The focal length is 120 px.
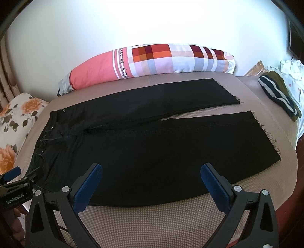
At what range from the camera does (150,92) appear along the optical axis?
1.320 feet

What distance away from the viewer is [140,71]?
1.618 ft

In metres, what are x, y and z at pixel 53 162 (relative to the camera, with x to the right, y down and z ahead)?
(-0.286, 0.094, 0.249)

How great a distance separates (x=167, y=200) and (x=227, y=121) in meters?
0.25

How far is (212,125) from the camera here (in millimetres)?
275

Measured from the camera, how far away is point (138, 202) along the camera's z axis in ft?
0.58

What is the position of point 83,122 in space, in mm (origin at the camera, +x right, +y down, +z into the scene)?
(-207, -22, 321)

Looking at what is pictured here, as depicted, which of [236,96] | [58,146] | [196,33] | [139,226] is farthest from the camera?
[196,33]

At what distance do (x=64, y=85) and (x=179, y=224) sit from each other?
81.9 centimetres

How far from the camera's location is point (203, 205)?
0.511 feet

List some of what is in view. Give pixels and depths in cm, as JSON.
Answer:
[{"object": "pants", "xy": [161, 152], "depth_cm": 24.4}]

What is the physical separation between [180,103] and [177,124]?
3.56 inches

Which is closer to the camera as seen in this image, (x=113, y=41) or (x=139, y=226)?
(x=139, y=226)

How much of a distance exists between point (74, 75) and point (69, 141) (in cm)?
44.4

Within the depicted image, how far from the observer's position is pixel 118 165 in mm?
236

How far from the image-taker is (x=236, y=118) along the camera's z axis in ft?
0.92

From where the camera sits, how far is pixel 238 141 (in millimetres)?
229

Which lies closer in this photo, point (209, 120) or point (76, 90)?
point (209, 120)
